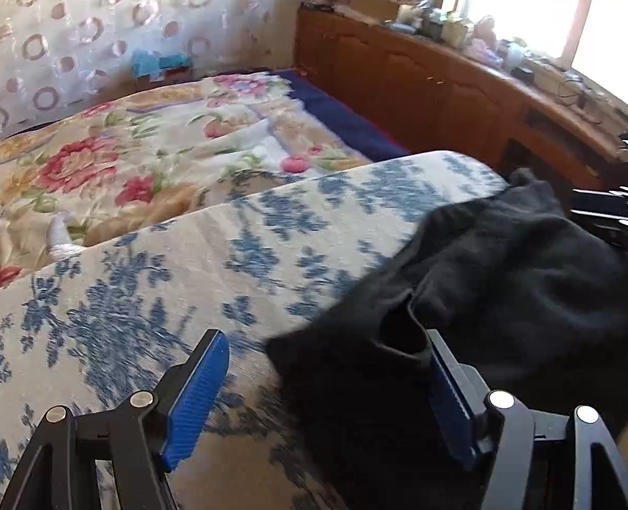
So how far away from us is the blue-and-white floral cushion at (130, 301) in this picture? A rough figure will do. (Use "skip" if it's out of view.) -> ~153 mm
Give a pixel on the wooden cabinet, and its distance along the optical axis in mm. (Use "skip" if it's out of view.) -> (434, 77), 1085 mm
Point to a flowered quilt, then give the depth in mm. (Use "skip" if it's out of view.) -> (130, 155), 674 mm
